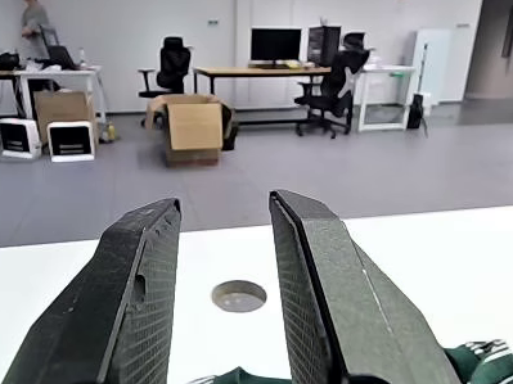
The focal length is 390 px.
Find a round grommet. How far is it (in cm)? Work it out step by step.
Pixel: (238, 296)
Edge pixels: (210, 296), (266, 296)
Span in pixels = 266 - 210 = 56 px
True span ≈ 5.7 cm
Distance from the camera = focal length · true span / span in pixels = 390 · 5.7 / 56 = 39.7 cm
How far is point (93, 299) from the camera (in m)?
0.061
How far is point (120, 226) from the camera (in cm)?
7.7
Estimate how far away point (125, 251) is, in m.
0.070
